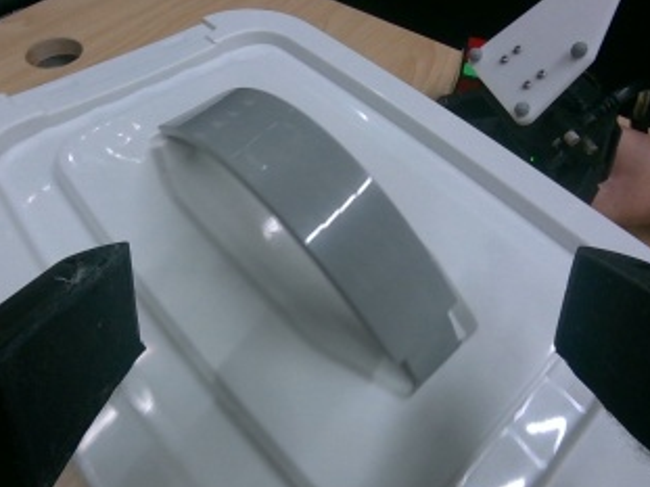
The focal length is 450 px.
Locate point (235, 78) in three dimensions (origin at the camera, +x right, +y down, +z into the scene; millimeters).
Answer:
(-39, -72, 196)

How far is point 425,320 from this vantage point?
0.115 m

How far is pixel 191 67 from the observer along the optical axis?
0.197 meters

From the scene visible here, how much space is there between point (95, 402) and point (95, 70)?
0.161m

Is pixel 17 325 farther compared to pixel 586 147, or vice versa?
pixel 586 147

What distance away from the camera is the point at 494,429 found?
4.85 inches

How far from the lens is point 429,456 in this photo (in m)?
0.117

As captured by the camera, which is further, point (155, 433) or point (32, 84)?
point (32, 84)

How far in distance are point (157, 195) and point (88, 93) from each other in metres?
0.062

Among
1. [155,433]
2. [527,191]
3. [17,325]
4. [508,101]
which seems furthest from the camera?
[508,101]

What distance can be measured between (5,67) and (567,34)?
436 mm

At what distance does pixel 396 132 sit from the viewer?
181 mm

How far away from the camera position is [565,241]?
154 millimetres

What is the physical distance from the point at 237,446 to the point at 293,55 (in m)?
0.166

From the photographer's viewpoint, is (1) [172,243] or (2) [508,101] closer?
(1) [172,243]

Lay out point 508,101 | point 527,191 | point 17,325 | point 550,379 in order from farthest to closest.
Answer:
point 508,101 > point 527,191 > point 550,379 > point 17,325

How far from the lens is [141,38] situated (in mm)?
427

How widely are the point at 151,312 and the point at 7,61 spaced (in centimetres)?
39.6

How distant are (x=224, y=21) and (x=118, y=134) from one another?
82mm

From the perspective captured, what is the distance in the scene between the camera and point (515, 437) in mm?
123

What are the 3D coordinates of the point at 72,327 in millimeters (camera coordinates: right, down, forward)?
(-38, 13, 66)

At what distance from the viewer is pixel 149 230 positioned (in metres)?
0.144

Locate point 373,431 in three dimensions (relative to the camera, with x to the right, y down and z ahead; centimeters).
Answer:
(1.2, 4.9, 11.7)
